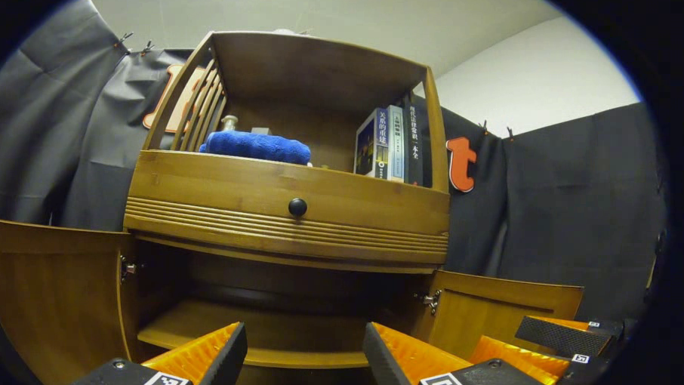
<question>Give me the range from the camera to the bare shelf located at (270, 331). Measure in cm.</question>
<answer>42.4cm</answer>
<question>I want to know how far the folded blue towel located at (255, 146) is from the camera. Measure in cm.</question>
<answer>35.9cm</answer>
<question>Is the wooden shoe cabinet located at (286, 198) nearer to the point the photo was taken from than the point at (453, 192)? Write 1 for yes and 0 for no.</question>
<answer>1</answer>
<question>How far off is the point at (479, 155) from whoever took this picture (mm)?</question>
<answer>957mm</answer>
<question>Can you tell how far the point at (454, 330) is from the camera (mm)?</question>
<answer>271mm</answer>
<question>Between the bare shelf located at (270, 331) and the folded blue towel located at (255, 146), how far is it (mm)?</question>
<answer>429mm</answer>
